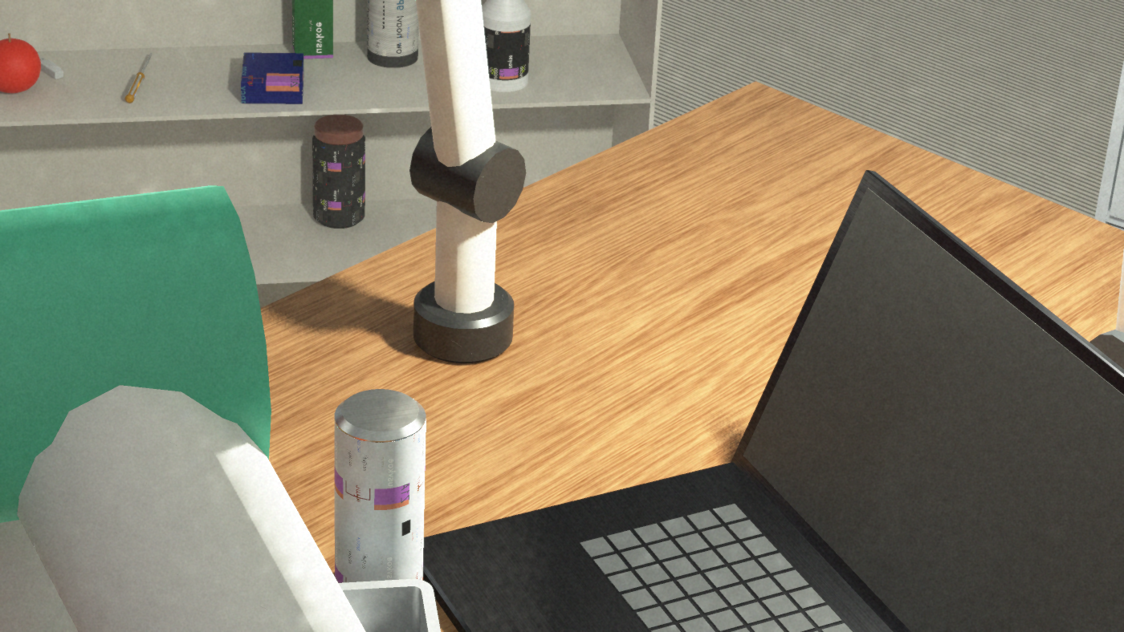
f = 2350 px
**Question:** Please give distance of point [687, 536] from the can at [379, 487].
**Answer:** From point [687, 536] to the can at [379, 487] it is 0.2 meters.

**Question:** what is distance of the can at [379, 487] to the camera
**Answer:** In camera coordinates, the can at [379, 487] has a depth of 1.4 meters.

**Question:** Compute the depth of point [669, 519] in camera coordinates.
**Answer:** Looking through the camera, point [669, 519] is about 1.5 meters away.

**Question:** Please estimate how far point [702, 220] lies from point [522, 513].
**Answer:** The distance from point [702, 220] to point [522, 513] is 0.4 meters.

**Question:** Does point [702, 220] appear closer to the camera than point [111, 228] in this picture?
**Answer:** no

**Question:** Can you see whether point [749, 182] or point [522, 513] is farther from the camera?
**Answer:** Measured from the camera, the farther of point [749, 182] and point [522, 513] is point [749, 182].

